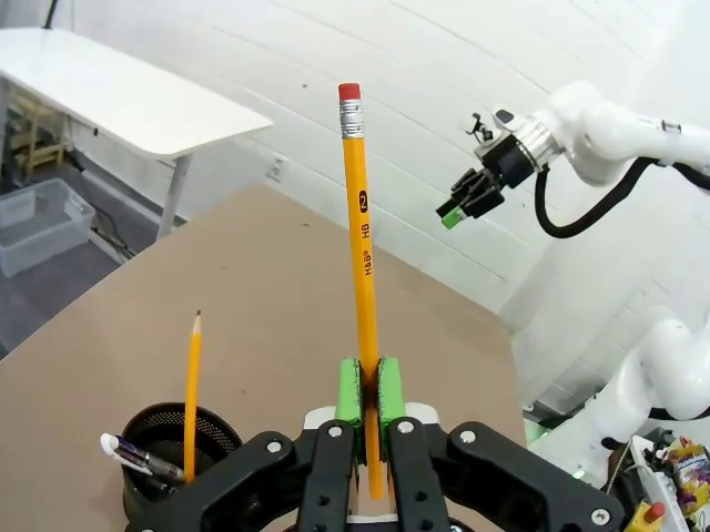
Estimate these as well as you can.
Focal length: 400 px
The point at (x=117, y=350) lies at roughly 341 millimeters from the camera.
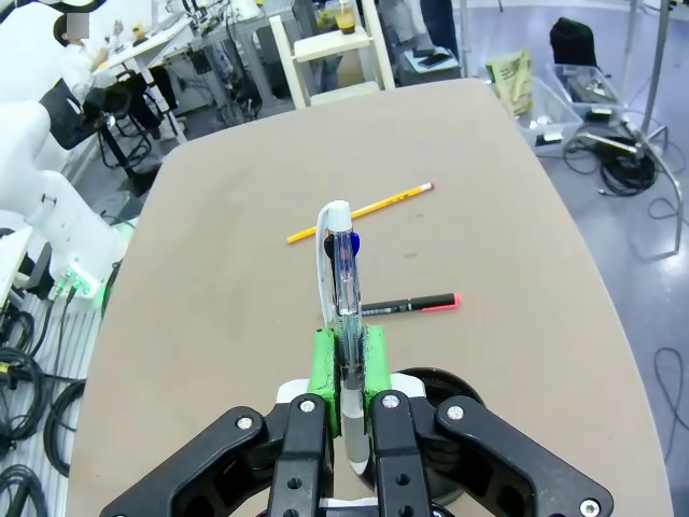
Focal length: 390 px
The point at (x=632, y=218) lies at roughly 1372 millimeters from the camera.
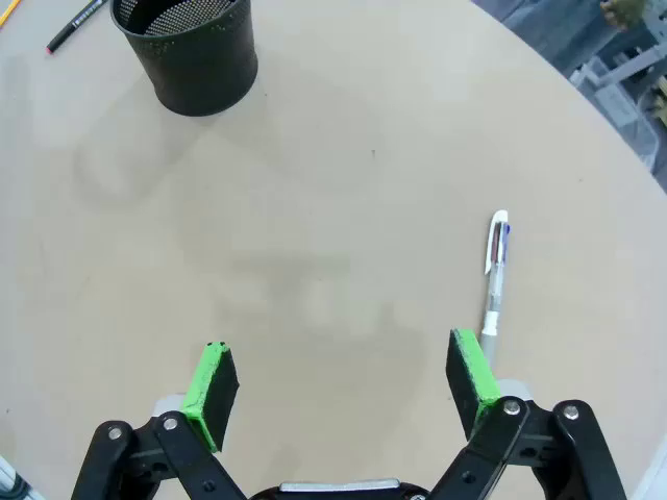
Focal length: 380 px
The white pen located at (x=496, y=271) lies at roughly 263 millimeters from the camera.
